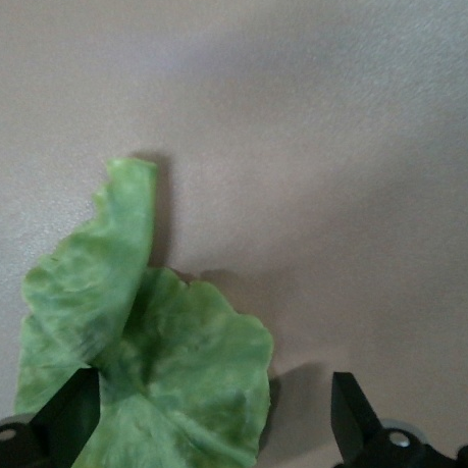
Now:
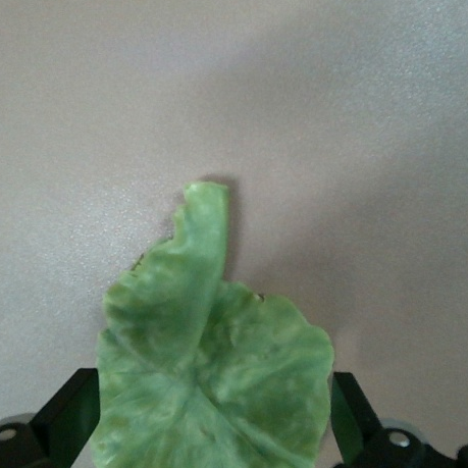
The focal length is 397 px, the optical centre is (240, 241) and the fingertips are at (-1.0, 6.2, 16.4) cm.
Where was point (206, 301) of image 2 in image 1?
[130, 288]
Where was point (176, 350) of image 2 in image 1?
[99, 341]
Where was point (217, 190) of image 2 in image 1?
[143, 167]
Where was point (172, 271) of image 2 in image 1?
[93, 256]
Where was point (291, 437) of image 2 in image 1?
[231, 432]
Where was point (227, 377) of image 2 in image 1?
[158, 369]
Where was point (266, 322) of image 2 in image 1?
[193, 311]
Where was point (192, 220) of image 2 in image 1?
[115, 200]
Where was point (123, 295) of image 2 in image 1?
[43, 279]
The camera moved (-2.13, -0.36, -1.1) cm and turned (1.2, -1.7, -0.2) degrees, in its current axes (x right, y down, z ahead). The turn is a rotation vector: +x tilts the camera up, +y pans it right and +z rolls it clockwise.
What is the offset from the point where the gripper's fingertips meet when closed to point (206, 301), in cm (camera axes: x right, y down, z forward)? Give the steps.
Match in image 1: (130, 288)
Lens distortion: small
Corrected for the turn = (130, 288) rotated by (-1.2, 1.7, 0.2) degrees = (142, 296)
Disparity in x = 142 - 206 = -64 px
Pixels from centre = 142 - 240 = -98 px
Depth = (focal length * move right - pixels from centre * move ahead) / disparity = (397 * (-2.13) - (-98) * (-1.1)) / (-64) = (-845.61 - 107.8) / (-64) = -953.41 / (-64) = 14.9 cm
Right of the camera = (x - centre x) * depth / focal length = (206 - 240) * 14.9 / 397 = -1.3 cm
Down from the camera = (y - centre y) * depth / focal length = (301 - 241) * 14.9 / 397 = 2.3 cm
From the fingertips = (right, down, depth) - fingertips = (-1.3, 2.3, 14.9) - (-1.0, 6.2, 16.4) = (-0.3, -3.9, -1.5) cm
Is that point where the fingertips would close? no
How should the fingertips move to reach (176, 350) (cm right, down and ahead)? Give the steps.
Match in image 1: (99, 341)
Lens distortion: small
Corrected for the turn = (99, 341) rotated by (-1.2, 1.7, 0.2) degrees = (111, 348)
Disparity in x = 111 - 176 = -65 px
Pixels from centre = 111 - 240 = -129 px
Depth = (focal length * move right - pixels from centre * move ahead) / disparity = (397 * (-2.13) - (-129) * (-1.1)) / (-65) = (-845.61 - 141.9) / (-65) = -987.51 / (-65) = 15.2 cm
Right of the camera = (x - centre x) * depth / focal length = (176 - 240) * 15.2 / 397 = -2.5 cm
Down from the camera = (y - centre y) * depth / focal length = (350 - 241) * 15.2 / 397 = 4.2 cm
From the fingertips = (right, down, depth) - fingertips = (-2.5, 4.2, 15.2) - (-1.0, 6.2, 16.4) = (-1.5, -2.0, -1.2) cm
Is that point where the fingertips would close? no
